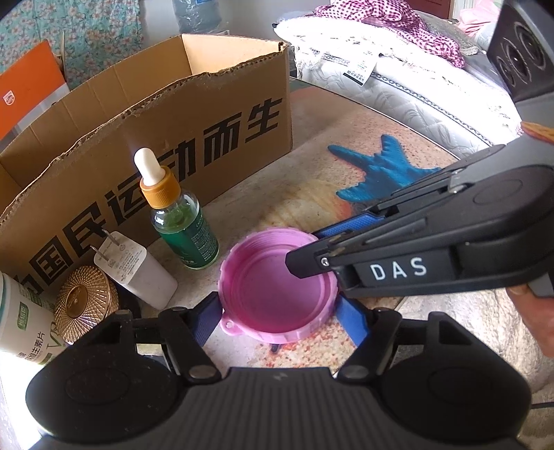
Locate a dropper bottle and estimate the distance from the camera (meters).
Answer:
(180, 222), 0.145 meters

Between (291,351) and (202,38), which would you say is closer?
(291,351)

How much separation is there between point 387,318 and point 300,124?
0.813 feet

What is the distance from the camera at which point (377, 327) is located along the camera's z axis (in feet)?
0.279

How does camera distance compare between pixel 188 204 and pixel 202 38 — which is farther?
pixel 202 38

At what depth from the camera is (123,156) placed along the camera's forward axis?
134mm

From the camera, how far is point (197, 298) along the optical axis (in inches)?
6.81

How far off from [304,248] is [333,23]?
1.636 feet

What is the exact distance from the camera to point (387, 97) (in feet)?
1.323

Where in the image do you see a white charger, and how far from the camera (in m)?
(135,267), 0.136 m

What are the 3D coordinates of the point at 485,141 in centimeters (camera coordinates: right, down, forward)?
(32.6, -15.0, 28.8)

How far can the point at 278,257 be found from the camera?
0.163m

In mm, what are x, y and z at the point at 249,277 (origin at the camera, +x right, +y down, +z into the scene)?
(-18, 25, 159)

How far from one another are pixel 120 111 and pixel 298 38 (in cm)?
41.4

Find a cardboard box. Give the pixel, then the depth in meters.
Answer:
[145,114], 0.126 meters

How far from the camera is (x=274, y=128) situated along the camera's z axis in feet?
0.688

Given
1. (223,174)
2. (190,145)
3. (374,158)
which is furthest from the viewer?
(374,158)

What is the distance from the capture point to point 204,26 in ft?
3.524

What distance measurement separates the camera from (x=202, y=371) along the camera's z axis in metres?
0.060

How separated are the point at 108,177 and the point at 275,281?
0.126 meters

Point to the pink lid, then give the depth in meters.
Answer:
(279, 287), 0.153 meters
